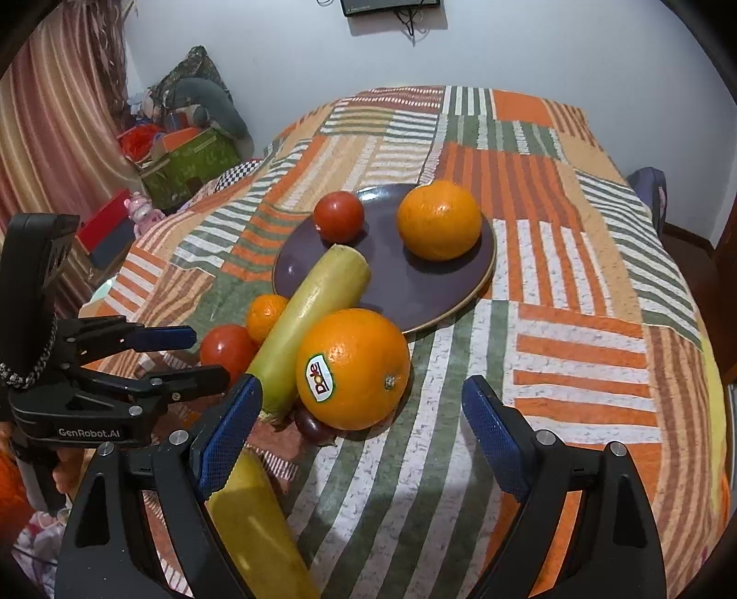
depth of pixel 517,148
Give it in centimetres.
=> 33.2 cm
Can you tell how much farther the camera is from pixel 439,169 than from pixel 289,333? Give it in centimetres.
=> 17.2 cm
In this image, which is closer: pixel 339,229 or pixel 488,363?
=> pixel 488,363
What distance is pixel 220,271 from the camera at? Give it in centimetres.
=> 27.7 cm
